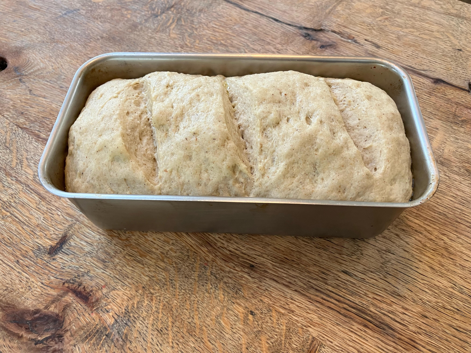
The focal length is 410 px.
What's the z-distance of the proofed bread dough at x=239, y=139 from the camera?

31.3 cm

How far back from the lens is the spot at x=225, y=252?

32.0 cm

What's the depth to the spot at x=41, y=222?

33.1 cm

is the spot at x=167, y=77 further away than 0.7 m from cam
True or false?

false

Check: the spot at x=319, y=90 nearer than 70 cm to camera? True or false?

true

